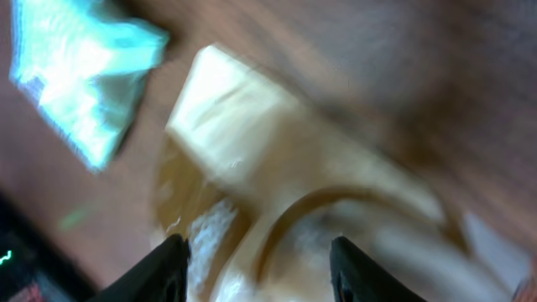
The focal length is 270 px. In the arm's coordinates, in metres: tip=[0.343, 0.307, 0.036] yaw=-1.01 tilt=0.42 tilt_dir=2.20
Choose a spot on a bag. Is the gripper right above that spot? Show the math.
Bag: pixel (277, 168)
Where the gripper would land: (290, 209)
Offset right in the picture ≈ -0.009 m
Offset up in the picture ≈ 0.014 m
Picture right, in the arm's axes = (cos(yaw), sin(yaw)) = (cos(-1.01), sin(-1.01)) = (0.532, -0.847)
Picture up, in the arm's axes = (-sin(yaw), cos(yaw)) = (0.847, 0.532)
Move = offset right × picture right + offset up × picture up = -0.009 × (0.532, -0.847) + 0.014 × (0.847, 0.532) = (0.007, 0.015) m
New position = tip + move = (0.343, 0.307) + (0.007, 0.015) = (0.350, 0.322) m
Distance to move = √(0.007² + 0.015²) = 0.017 m
Lined up (within 0.02 m)? 0.017 < 0.02, so yes
